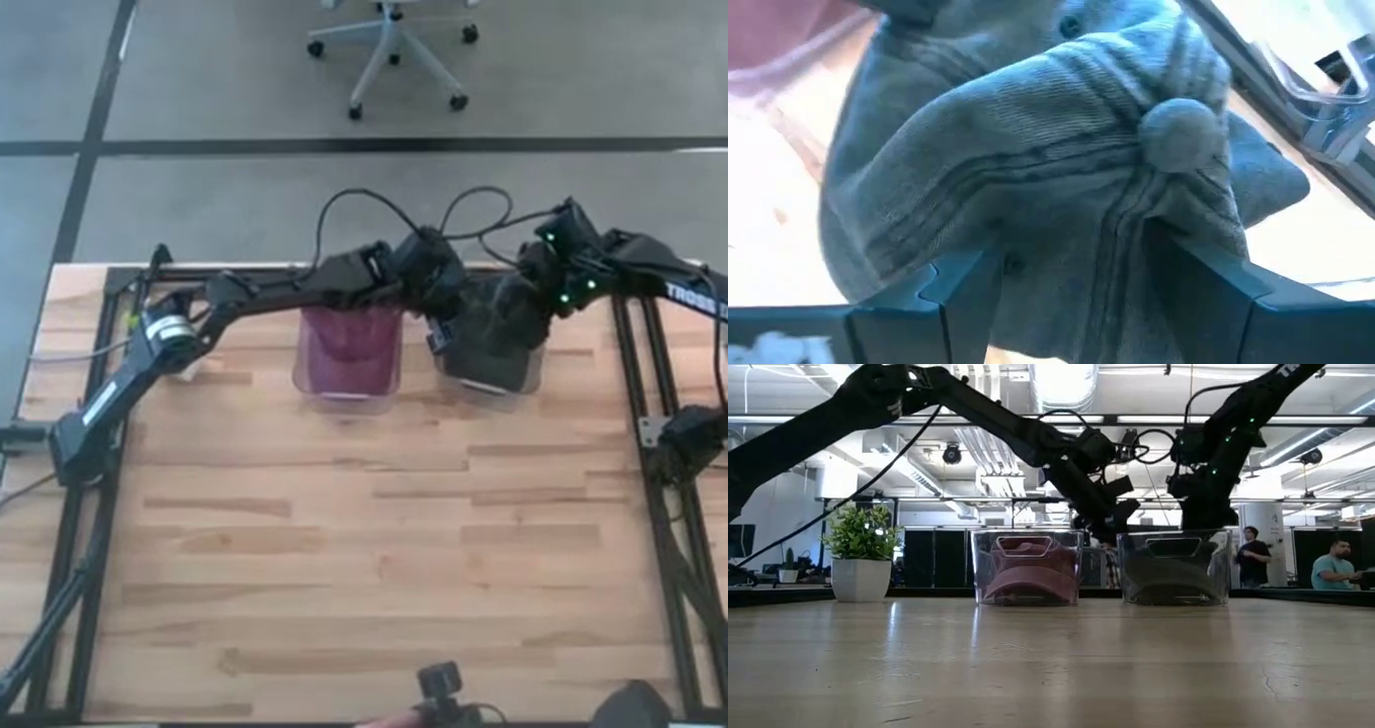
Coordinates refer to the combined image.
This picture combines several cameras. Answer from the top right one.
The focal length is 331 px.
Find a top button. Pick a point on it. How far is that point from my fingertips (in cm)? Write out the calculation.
Where the fingertips would meet: pixel (1081, 237), depth ≈ 10.9 cm
Top button: pixel (1178, 132), depth ≈ 7.8 cm
Ahead = object depth - fingertip depth = 7.8 - 10.9 = -3.1 cm
Right of the fingertips ≈ 2.0 cm
Down from the fingertips ≈ -3.0 cm
Total distance = √(ahead² + right² + down²) = √((-3.1)² + 2.0² + (-3.0)²) = 4.8 cm
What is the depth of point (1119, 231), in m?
0.09
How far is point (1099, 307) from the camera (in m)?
0.10
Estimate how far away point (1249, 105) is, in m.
0.20
